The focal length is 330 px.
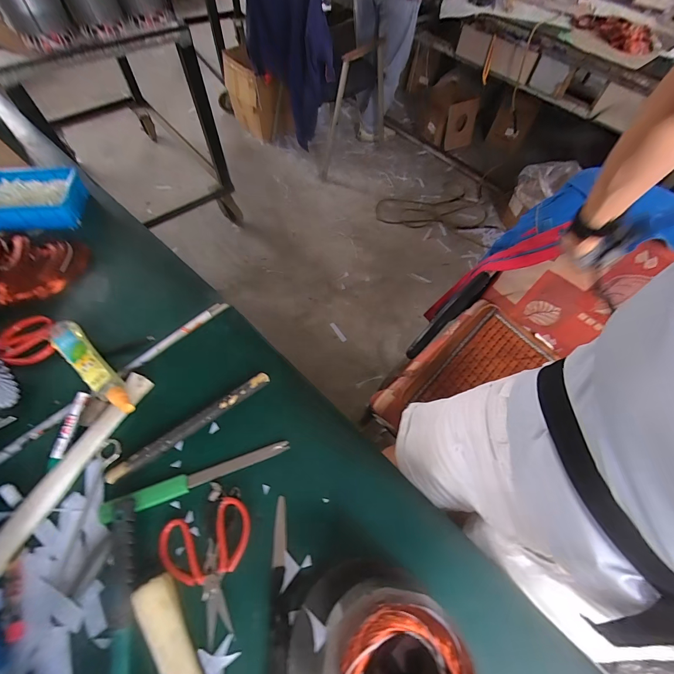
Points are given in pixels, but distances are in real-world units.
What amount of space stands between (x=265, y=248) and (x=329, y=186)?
61.9 cm

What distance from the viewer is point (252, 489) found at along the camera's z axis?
1.589 feet

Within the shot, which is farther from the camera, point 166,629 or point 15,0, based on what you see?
point 15,0

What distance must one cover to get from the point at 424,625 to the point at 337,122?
2264 mm

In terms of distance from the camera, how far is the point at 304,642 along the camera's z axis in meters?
0.394

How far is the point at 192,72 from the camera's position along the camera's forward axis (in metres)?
1.056

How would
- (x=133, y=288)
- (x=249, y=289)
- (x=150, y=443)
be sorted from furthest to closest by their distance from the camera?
(x=249, y=289) > (x=133, y=288) > (x=150, y=443)

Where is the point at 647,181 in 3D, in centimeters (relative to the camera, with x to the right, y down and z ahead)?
(37.3, -18.7, 39.1)

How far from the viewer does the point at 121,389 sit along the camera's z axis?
20.32 inches

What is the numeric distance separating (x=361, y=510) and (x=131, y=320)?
54.5 centimetres

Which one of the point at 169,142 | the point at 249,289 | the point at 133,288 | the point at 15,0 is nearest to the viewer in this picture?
the point at 133,288

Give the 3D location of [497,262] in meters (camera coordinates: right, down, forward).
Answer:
(0.400, -0.184, 0.810)

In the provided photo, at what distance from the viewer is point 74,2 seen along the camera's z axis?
3.014 feet

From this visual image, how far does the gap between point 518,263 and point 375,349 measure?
2.472 ft

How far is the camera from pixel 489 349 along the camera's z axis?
84.0 centimetres

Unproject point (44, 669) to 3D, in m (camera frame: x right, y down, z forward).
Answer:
(-0.339, 0.386, 0.378)

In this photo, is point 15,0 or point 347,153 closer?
point 15,0

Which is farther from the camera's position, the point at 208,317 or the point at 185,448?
the point at 208,317

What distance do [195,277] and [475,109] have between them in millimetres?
2070

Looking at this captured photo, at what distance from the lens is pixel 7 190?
70.8 cm

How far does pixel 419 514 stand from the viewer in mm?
483

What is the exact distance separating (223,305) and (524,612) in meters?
0.680

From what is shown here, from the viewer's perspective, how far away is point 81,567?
16.84 inches
